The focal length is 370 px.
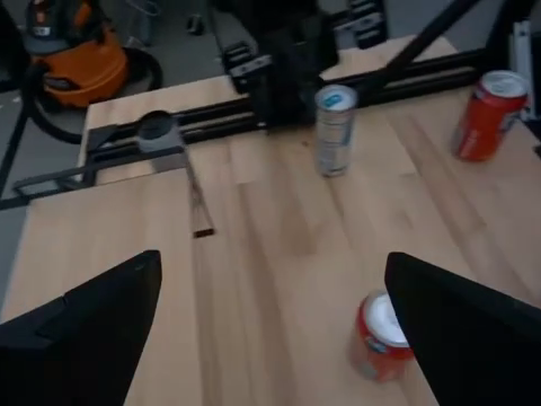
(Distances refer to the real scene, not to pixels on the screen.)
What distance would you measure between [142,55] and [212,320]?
2337mm

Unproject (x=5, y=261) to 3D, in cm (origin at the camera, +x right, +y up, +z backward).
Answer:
(-121.3, -26.5, -156.8)

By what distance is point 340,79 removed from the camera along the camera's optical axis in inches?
27.88

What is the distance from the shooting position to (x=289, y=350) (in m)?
0.438

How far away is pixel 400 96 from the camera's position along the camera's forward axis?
0.682 meters

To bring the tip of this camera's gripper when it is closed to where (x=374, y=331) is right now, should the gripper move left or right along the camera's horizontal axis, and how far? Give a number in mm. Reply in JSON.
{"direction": "right", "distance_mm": 89}

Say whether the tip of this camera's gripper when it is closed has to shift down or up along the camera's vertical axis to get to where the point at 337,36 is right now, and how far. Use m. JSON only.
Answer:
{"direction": "up", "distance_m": 0.203}

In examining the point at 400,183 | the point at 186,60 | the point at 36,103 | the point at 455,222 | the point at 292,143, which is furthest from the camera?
the point at 186,60

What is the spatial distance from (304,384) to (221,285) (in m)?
0.162

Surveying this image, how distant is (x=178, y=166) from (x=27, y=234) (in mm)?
189

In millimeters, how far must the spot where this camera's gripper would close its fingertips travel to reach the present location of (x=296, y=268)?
398

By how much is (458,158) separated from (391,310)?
0.354 meters

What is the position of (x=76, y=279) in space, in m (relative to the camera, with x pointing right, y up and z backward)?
(-0.196, -0.077, -0.352)

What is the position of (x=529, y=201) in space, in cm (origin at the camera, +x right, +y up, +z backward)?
(36.1, 0.2, -53.4)

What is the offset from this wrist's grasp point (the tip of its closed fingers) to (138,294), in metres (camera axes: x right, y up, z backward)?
(-0.034, -0.002, 0.025)

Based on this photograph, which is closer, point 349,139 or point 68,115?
point 349,139

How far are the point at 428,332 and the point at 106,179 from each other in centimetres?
64.2

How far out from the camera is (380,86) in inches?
25.71

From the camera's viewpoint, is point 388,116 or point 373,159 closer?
point 373,159

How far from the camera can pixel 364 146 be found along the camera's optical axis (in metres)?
0.624

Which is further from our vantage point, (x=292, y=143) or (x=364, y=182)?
(x=292, y=143)

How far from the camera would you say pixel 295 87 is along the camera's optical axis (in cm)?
63.3

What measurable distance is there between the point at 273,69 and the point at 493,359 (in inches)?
16.01

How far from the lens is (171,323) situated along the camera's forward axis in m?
0.319

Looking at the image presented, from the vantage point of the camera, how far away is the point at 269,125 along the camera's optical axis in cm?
66.1

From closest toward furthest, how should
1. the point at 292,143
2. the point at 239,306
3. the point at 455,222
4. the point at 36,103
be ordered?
the point at 239,306
the point at 455,222
the point at 292,143
the point at 36,103

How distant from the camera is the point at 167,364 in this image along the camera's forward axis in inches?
11.70
